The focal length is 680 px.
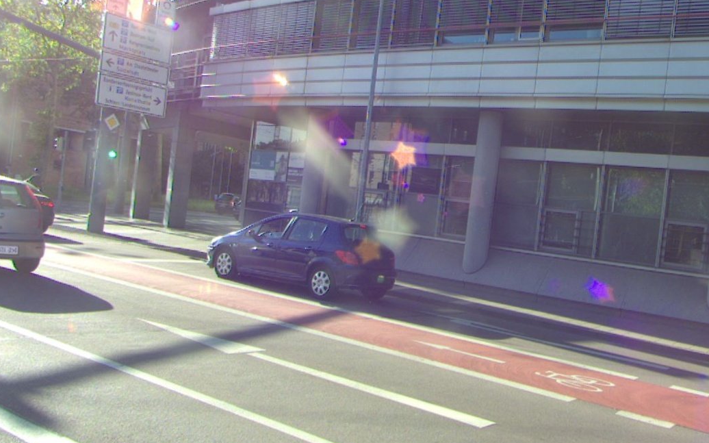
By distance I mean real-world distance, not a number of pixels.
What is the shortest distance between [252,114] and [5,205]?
41.5 feet

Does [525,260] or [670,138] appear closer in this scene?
[670,138]

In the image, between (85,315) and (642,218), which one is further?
(642,218)

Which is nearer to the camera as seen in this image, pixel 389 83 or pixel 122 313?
pixel 122 313

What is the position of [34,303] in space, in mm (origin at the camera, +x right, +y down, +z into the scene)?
(-3931, 994, 9254)

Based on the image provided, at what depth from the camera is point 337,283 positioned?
1245 centimetres

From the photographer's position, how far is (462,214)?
20.4 metres

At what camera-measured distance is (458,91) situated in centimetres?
1648

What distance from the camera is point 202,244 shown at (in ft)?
73.5

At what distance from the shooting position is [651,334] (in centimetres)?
1190

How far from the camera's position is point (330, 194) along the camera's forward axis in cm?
2112

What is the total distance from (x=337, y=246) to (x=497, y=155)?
19.1 feet

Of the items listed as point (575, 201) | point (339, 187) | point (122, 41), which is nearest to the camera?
point (575, 201)

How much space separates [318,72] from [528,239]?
7.71 metres

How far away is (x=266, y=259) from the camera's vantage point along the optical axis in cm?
1349

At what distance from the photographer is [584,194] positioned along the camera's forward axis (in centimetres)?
1575

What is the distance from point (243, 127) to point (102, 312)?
22.0m

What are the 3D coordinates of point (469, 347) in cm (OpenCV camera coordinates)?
(162, 170, 932)

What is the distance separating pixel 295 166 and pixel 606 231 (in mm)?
11768

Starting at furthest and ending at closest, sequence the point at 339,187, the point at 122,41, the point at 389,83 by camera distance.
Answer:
1. the point at 122,41
2. the point at 339,187
3. the point at 389,83

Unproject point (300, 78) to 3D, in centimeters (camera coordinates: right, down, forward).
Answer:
(-151, -401, 2040)

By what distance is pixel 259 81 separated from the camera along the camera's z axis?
21668 millimetres

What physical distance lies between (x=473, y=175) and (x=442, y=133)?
2.19 m
